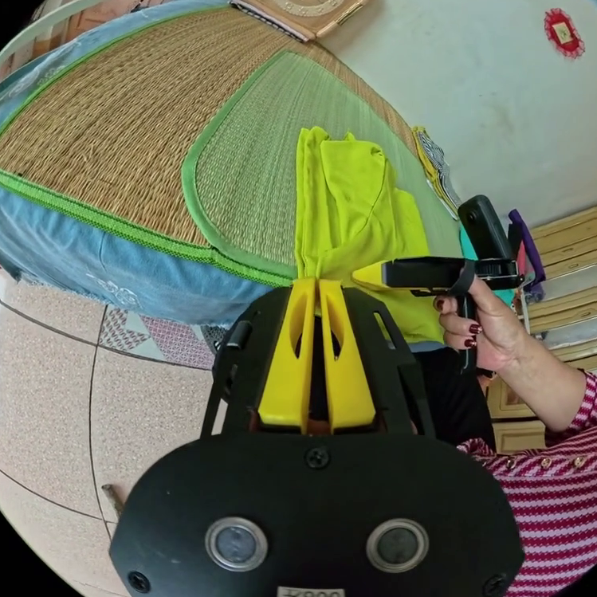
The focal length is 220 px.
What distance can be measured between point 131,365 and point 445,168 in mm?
1726

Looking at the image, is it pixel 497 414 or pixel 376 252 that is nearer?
pixel 376 252

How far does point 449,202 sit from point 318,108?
0.817m

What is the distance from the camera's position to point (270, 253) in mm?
260

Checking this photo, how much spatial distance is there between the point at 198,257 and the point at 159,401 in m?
0.709

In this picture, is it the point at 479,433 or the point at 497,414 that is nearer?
the point at 479,433

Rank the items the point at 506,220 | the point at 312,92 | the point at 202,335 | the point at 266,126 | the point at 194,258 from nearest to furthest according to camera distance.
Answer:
the point at 194,258
the point at 266,126
the point at 312,92
the point at 202,335
the point at 506,220

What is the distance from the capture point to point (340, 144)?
1.232ft

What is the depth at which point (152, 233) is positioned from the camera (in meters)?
0.189

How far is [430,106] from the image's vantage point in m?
0.761

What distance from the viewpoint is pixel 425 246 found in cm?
44.4

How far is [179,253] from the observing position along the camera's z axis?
202 mm

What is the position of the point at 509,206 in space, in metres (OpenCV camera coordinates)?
(1.687, -0.735, 1.179)

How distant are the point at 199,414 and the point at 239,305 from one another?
2.158 feet

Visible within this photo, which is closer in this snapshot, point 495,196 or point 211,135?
point 211,135

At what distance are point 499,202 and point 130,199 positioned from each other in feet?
6.921

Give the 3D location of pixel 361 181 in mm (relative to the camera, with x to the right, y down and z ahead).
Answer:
(112, -214, 363)

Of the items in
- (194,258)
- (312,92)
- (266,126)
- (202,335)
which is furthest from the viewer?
(202,335)

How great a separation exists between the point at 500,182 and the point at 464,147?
0.469 meters

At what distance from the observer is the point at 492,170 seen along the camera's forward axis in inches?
38.33

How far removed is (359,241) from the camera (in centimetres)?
30.4

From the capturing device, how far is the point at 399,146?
28.02 inches

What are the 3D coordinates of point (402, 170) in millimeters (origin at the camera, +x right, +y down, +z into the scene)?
(354, -446, 643)
